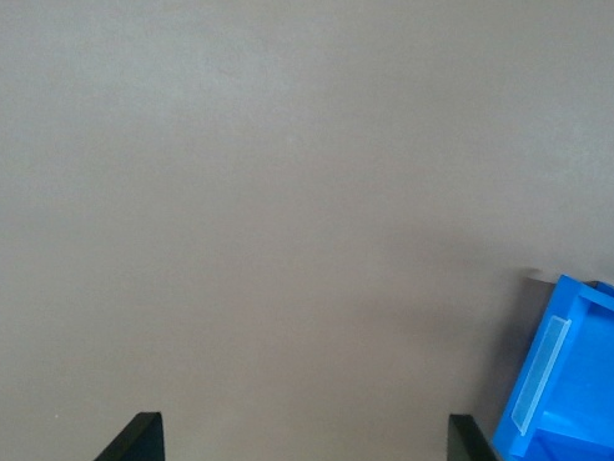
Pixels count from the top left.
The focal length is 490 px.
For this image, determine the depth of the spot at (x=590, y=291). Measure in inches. 20.6
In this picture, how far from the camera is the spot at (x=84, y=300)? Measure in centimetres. 66.5
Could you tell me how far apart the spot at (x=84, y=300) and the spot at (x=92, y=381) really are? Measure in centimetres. 12.0
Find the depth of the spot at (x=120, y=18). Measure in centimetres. 60.1
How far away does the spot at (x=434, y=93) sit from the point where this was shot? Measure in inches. 22.8
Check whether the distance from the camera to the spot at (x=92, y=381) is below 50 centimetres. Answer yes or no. no
